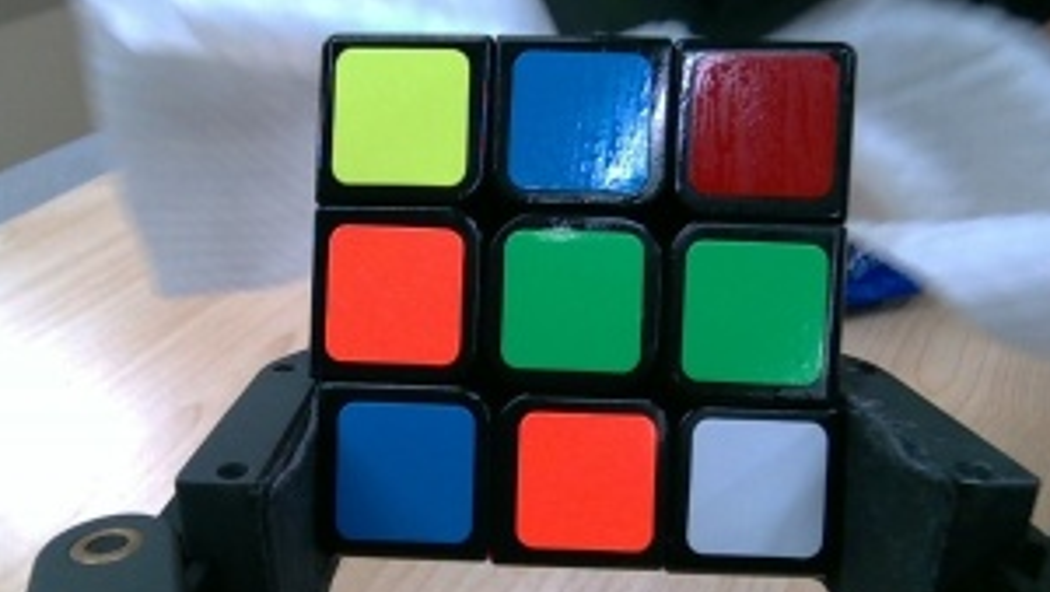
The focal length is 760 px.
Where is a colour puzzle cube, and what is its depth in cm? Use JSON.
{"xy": [582, 187], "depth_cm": 8.5}
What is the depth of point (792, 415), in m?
0.085
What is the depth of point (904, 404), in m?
0.087
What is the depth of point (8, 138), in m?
1.416
